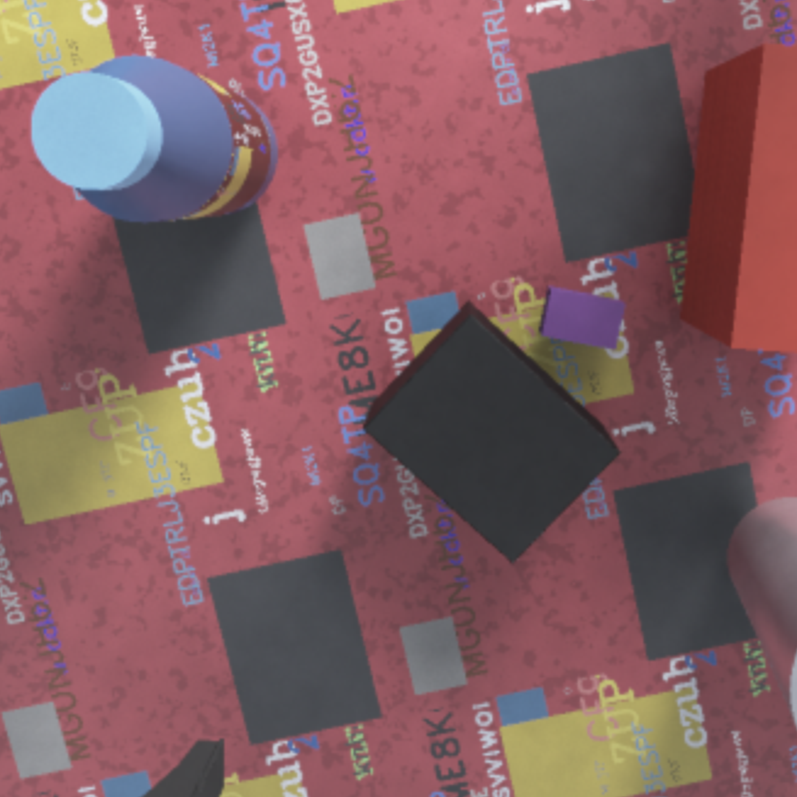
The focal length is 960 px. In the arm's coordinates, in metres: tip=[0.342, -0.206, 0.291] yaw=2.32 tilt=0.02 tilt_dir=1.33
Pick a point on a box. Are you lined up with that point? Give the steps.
Box: at (491, 432)
Going straight down, the gripper lands at: (479, 406)
Error right in the picture ≈ 0.005 m
Error up in the picture ≈ -0.010 m
Picture right, in the arm's axes = (cos(yaw), sin(yaw)) = (cos(2.32), sin(2.32)) = (-0.681, 0.732)
Picture up, in the arm's axes = (-sin(yaw), cos(yaw)) = (-0.732, -0.681)
Move = error right · picture right + error up · picture up = 0.005 · (-0.681, 0.732) + (-0.010) · (-0.732, -0.681) = (0.004, 0.010) m
Target = tip + move = (0.342, -0.206) + (0.004, 0.010) = (0.346, -0.196) m
Length of the move = √(0.004² + 0.010²) = 0.011 m
Lined up (within 0.02 m)? 0.011 < 0.02, so yes
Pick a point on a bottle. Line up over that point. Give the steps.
Bottle: at (154, 142)
Going straight down, the gripper lands at: (479, 406)
Error right in the picture ≈ -0.092 m
Error up in the picture ≈ 0.088 m
Picture right, in the arm's axes = (cos(yaw), sin(yaw)) = (cos(2.32), sin(2.32)) = (-0.681, 0.732)
Picture up, in the arm's axes = (-sin(yaw), cos(yaw)) = (-0.732, -0.681)
Move = error right · picture right + error up · picture up = -0.092 · (-0.681, 0.732) + 0.088 · (-0.732, -0.681) = (-0.002, -0.127) m
Target = tip + move = (0.342, -0.206) + (-0.002, -0.127) = (0.340, -0.333) m
Length of the move = √((-0.002)² + (-0.127)²) = 0.127 m
Lined up already (within 0.02 m)? 0.127 ≥ 0.02, so no
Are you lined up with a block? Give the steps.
Block: at (581, 318)
Going straight down, the gripper lands at: (479, 406)
Error right in the picture ≈ 0.039 m
Error up in the picture ≈ 0.029 m
Picture right, in the arm's axes = (cos(yaw), sin(yaw)) = (cos(2.32), sin(2.32)) = (-0.681, 0.732)
Picture up, in the arm's axes = (-sin(yaw), cos(yaw)) = (-0.732, -0.681)
Move = error right · picture right + error up · picture up = 0.039 · (-0.681, 0.732) + 0.029 · (-0.732, -0.681) = (-0.048, 0.009) m
Target = tip + move = (0.342, -0.206) + (-0.048, 0.009) = (0.294, -0.197) m
Length of the move = √((-0.048)² + 0.009²) = 0.049 m
Lined up (within 0.02 m)? 0.049 ≥ 0.02, so no
